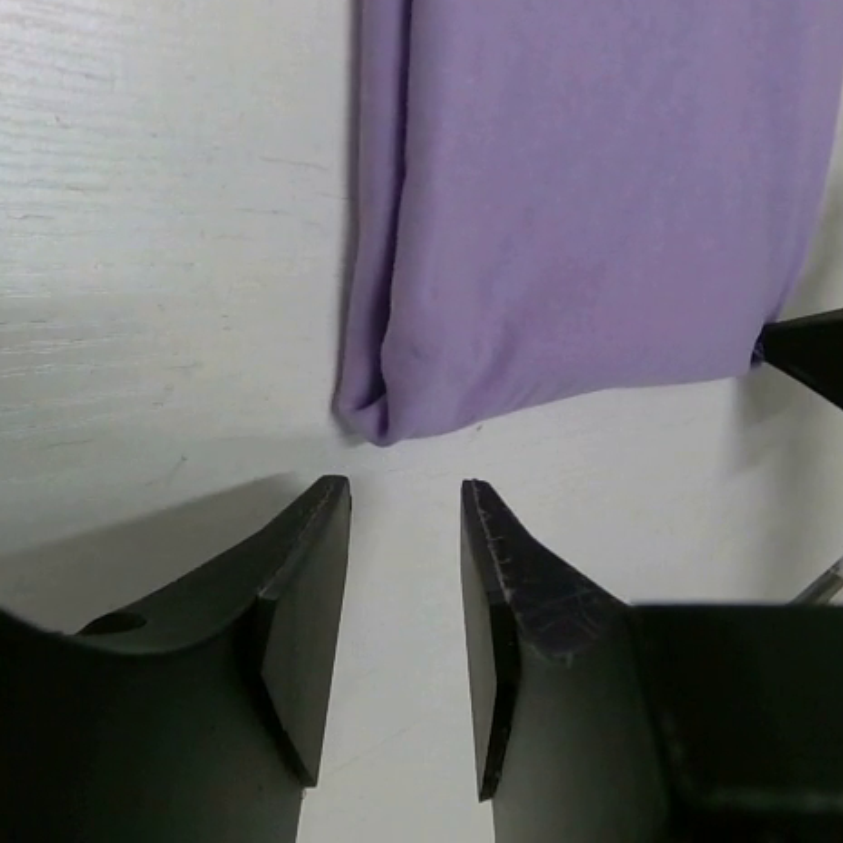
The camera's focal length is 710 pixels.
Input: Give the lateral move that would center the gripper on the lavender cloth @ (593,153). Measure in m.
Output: 0.05 m to the right, more or less.
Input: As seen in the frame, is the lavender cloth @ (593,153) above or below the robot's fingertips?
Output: In the frame, the lavender cloth @ (593,153) is above the robot's fingertips.
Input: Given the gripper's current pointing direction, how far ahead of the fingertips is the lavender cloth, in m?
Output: The lavender cloth is 0.10 m ahead.
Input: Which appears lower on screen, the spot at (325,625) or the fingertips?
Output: The spot at (325,625) is lower in the image.
